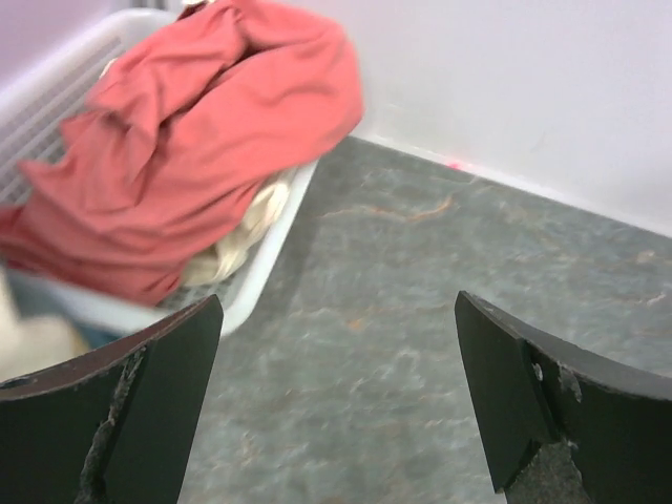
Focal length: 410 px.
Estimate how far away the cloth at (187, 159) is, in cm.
31.9
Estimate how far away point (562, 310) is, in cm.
44.6
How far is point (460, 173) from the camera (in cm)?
54.6
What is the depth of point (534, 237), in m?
0.50
